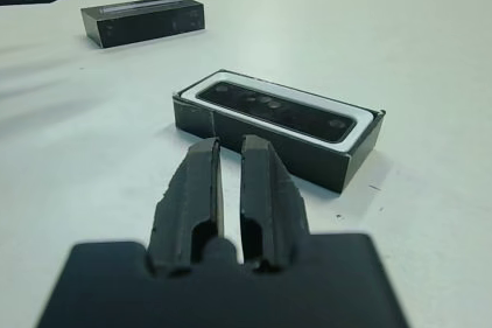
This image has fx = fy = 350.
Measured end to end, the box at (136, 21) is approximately 4.6 in.
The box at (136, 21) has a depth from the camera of 12.9 in.
